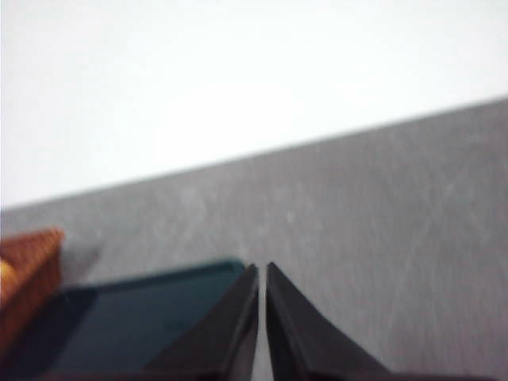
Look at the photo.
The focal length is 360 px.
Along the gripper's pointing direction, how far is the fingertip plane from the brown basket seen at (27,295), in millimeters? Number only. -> 253
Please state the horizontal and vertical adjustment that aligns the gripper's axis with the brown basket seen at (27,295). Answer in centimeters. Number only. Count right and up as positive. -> (-28.1, -20.3)
